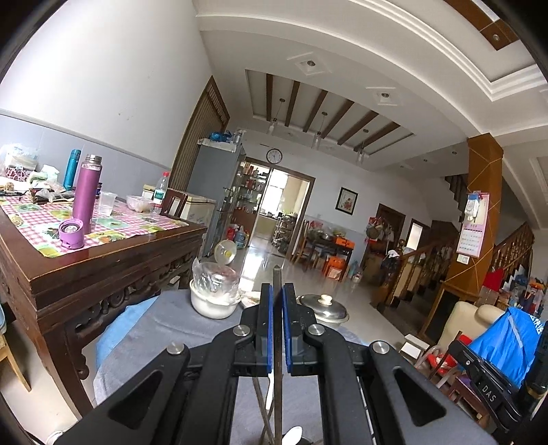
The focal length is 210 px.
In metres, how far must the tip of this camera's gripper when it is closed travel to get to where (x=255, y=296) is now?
0.751

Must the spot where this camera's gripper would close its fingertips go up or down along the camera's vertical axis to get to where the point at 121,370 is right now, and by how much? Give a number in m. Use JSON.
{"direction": "down", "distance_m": 0.239}

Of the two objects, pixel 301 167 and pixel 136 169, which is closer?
pixel 136 169

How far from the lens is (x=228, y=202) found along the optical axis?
350.4cm

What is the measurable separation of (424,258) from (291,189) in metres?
3.368

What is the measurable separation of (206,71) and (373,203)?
463.8 cm

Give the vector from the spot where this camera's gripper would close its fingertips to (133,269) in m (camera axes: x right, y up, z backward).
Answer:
(-0.386, -0.061, -0.348)

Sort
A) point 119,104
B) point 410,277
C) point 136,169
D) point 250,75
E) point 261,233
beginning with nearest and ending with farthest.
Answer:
1. point 119,104
2. point 136,169
3. point 250,75
4. point 410,277
5. point 261,233

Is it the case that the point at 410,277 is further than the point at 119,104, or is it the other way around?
the point at 410,277

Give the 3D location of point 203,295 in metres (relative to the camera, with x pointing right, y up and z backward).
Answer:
(-0.213, -0.185, -0.601)

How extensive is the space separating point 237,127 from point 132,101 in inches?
128.31

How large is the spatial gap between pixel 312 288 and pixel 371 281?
216.9 centimetres

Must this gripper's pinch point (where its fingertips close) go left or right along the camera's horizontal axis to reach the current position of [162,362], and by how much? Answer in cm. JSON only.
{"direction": "left", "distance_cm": 4.2}

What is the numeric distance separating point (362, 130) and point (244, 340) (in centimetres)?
389.8

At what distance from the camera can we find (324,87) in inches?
85.17

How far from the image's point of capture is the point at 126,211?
30.80 inches

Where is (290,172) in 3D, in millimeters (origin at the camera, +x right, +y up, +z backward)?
(391, 1484, -4799)

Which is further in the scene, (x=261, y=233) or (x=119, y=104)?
(x=261, y=233)

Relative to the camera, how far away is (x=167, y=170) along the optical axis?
226.1 centimetres

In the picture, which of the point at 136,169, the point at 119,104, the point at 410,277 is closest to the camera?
the point at 119,104

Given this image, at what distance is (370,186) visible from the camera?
482.6 centimetres

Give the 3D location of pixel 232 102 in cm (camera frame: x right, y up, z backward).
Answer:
(-77.0, 244.5, -328.4)

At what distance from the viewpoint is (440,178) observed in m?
3.769

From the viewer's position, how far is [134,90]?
109.6 cm

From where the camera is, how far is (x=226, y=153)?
293.2 cm

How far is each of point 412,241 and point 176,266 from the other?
6.096 metres

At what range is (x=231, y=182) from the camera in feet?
10.525
